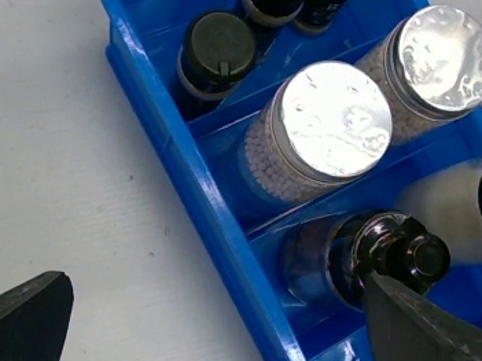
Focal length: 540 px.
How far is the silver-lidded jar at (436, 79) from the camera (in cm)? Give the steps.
Actual size: about 5.5 cm
Edges: (407, 19), (455, 118)
Size in the image = sqrt((455 - 407)^2 + (118 - 19)^2) = 110 px
Depth = focal length * actual size / size in the image = 540 * 5.5 / 110 = 27.0 cm
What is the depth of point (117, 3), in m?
0.303
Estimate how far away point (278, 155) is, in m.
0.262
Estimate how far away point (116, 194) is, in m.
0.376
